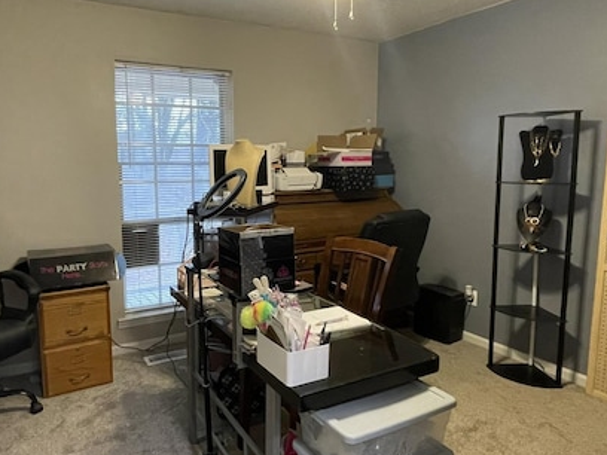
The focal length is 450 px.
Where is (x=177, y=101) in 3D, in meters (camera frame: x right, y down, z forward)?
(-0.94, -0.94, 3.20)

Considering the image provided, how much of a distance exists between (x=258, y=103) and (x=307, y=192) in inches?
33.6

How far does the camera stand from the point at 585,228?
286 centimetres

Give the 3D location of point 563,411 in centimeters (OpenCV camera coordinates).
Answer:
(140, 100, 263)

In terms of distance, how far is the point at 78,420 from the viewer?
2312mm

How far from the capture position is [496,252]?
3.13 m

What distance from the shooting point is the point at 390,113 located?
4.00m

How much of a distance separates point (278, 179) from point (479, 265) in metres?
1.62

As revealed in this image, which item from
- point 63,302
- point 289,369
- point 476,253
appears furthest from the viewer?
point 476,253

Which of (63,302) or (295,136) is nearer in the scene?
(63,302)

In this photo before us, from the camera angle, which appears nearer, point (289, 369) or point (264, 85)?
point (289, 369)

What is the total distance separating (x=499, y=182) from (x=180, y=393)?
2.33 meters

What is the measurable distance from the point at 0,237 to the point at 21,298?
0.41 meters

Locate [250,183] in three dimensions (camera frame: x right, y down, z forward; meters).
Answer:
(-0.35, -0.28, 2.81)

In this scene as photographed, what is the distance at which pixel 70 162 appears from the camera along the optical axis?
281 cm

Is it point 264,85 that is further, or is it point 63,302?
point 264,85

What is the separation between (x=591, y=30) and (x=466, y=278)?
1.79 meters

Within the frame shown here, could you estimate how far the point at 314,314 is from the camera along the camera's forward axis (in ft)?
5.58

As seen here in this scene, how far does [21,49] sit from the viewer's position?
101 inches

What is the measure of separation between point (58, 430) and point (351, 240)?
183 cm

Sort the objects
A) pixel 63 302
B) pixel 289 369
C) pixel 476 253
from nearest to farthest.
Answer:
pixel 289 369, pixel 63 302, pixel 476 253

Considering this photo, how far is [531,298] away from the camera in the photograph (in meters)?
3.14

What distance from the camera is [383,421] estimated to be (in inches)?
47.6
